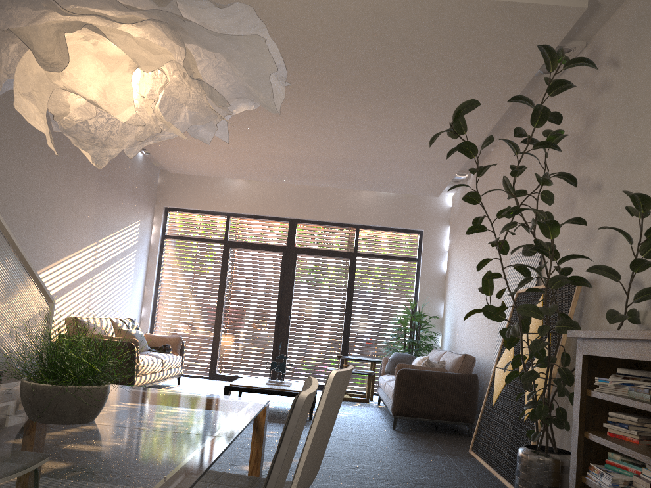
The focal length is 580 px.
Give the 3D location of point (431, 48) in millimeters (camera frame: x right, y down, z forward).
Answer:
(876, -1608, 4899)

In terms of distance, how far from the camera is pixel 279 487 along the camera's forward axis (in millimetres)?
1089

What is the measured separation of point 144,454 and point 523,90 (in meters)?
5.45

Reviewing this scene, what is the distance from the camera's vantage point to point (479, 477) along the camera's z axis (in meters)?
4.50

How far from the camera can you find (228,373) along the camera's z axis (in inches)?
392

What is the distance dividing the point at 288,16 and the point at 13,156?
10.4 feet

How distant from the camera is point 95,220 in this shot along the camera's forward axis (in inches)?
307

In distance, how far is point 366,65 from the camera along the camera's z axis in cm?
531

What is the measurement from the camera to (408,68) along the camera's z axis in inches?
208

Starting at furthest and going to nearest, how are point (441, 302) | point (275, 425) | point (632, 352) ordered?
1. point (441, 302)
2. point (275, 425)
3. point (632, 352)

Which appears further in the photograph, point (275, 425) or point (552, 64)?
point (275, 425)

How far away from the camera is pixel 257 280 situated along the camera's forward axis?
10184 millimetres

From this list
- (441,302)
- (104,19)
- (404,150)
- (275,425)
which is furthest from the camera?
(441,302)

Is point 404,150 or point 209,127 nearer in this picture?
point 209,127

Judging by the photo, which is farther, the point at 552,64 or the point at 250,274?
the point at 250,274

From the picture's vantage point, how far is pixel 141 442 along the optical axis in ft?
4.71

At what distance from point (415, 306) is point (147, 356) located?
411cm

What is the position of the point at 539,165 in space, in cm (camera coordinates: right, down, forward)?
(207, -75, 568)

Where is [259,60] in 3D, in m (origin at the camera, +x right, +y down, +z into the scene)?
(-0.18, -0.50, 1.61)

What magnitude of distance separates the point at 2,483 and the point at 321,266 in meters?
9.21

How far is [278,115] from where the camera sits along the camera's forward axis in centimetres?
677

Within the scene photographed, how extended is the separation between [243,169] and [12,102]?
3.96 metres

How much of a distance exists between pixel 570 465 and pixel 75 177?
6265mm
